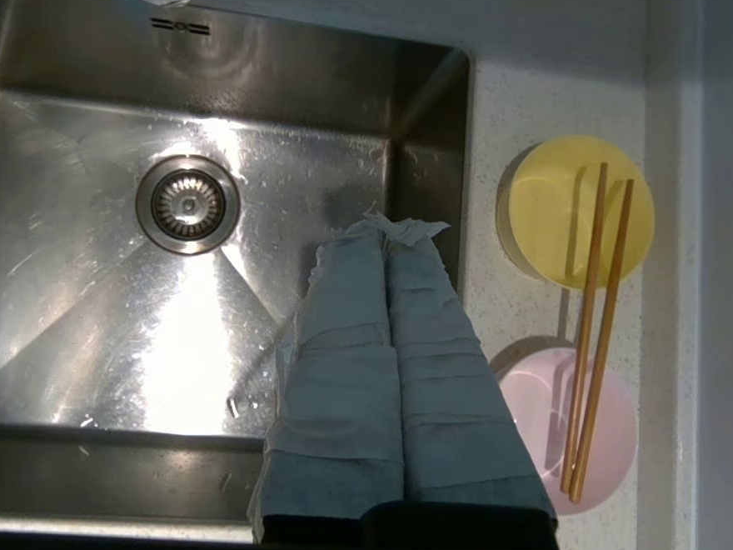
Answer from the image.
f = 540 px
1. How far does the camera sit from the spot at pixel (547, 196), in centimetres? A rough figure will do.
45 centimetres
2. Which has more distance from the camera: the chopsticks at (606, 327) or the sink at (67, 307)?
the sink
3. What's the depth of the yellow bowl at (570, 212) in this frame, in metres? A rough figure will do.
0.46 metres
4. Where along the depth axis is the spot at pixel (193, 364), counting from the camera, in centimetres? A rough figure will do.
60 centimetres
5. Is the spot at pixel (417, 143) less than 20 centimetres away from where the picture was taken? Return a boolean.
false
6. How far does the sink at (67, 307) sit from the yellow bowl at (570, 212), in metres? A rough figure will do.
0.53 metres
